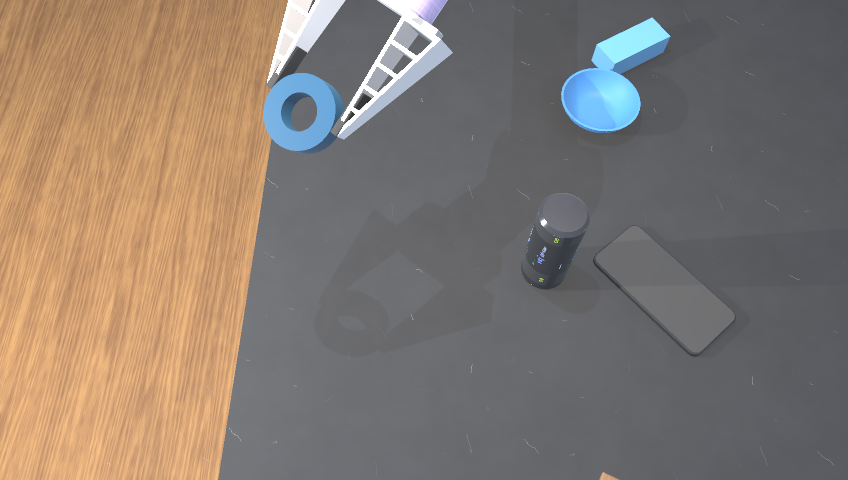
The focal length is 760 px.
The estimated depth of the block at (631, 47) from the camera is 1.017 m.
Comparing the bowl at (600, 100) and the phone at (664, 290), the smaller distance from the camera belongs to the phone.
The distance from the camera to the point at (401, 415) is 0.806 m.
